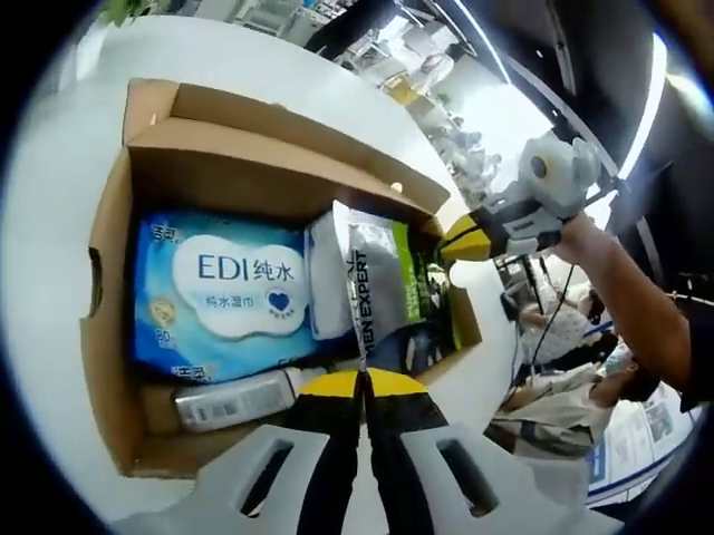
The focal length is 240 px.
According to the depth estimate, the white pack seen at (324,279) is 16.5cm from the camera.
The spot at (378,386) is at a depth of 8.8cm.
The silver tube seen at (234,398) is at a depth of 10.8cm.
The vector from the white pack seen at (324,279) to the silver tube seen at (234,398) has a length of 10.2cm.
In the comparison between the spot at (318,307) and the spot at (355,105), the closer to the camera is the spot at (318,307).
